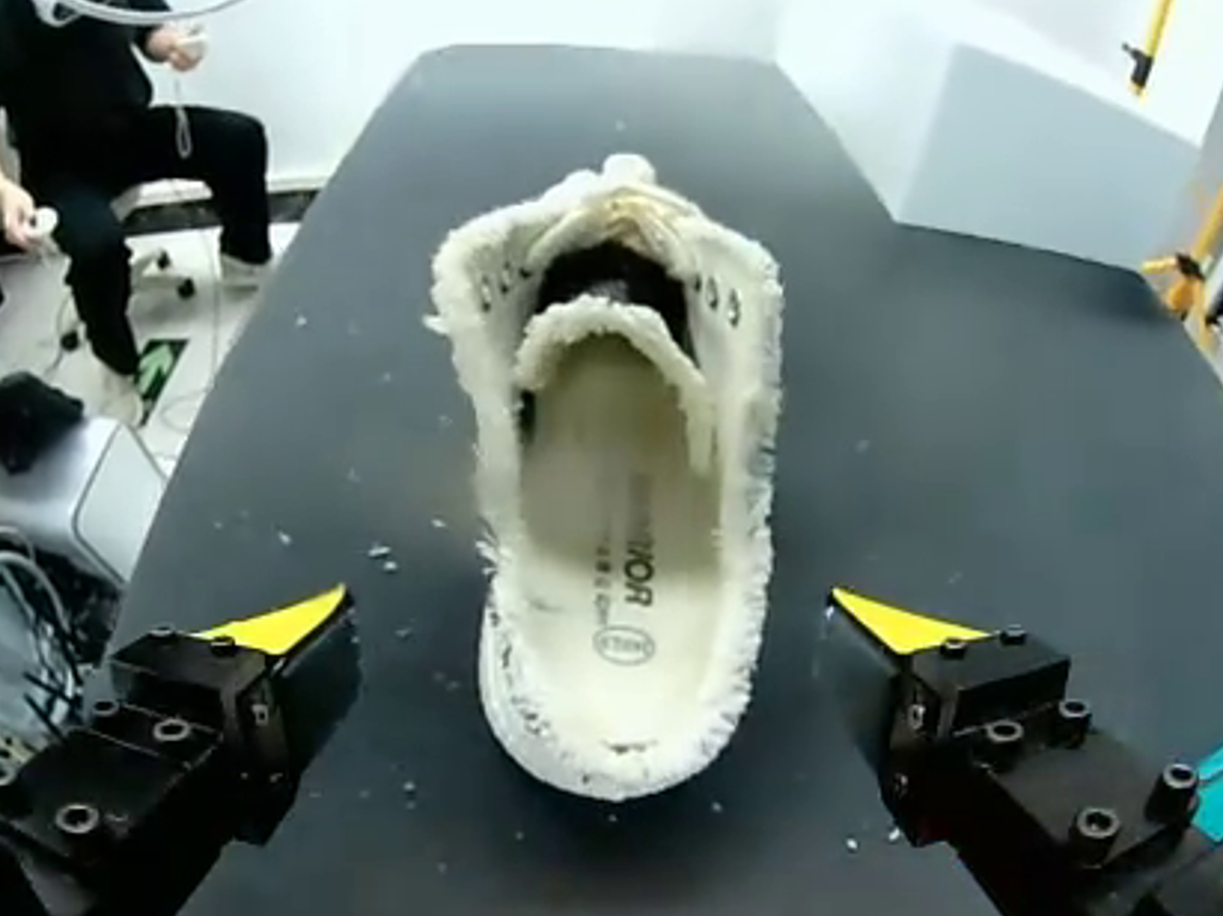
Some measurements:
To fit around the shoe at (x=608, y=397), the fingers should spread 0.077 meters.
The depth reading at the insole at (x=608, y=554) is 0.185 meters.
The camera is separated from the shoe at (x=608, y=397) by 0.218 meters.
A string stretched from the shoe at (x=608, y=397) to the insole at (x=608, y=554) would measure 0.058 meters.
